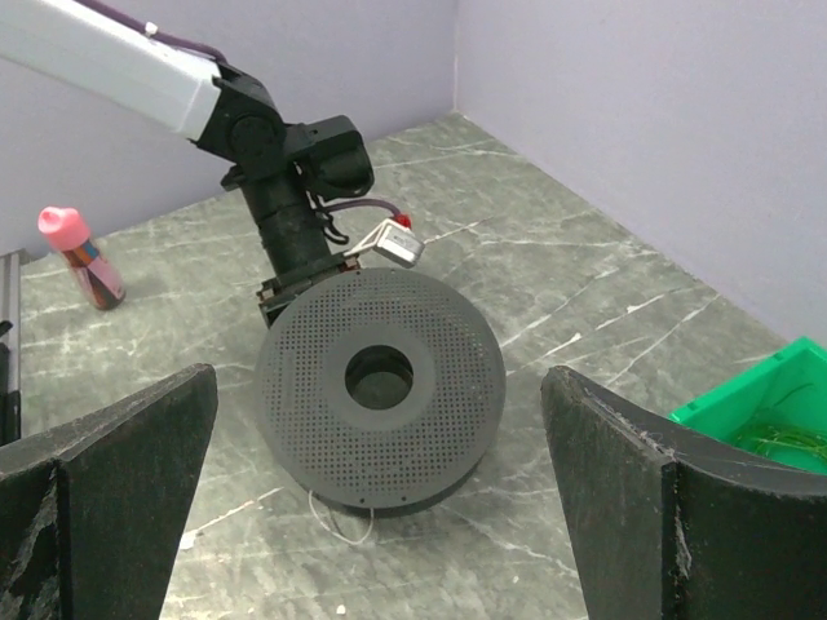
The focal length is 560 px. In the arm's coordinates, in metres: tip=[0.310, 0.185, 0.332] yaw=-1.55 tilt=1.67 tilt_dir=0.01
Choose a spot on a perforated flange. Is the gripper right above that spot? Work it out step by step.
Perforated flange: at (380, 332)
Where the gripper would land: below the image
Offset right in the image ≈ -0.029 m
Offset up in the image ≈ 0.209 m
Image right, in the arm's axes = (cos(yaw), sin(yaw)) = (cos(-1.55), sin(-1.55)) = (0.021, -1.000)
Image up, in the arm's axes = (-sin(yaw), cos(yaw)) = (1.000, 0.021)
Move = offset right × image right + offset up × image up = -0.029 × (0.021, -1.000) + 0.209 × (1.000, 0.021) = (0.208, 0.033) m
Goal = tip + move = (0.310, 0.185) + (0.208, 0.033) = (0.518, 0.218) m
Distance to move = √(0.208² + 0.033²) = 0.211 m
Lined up (within 0.02 m)? 0.211 ≥ 0.02, so no
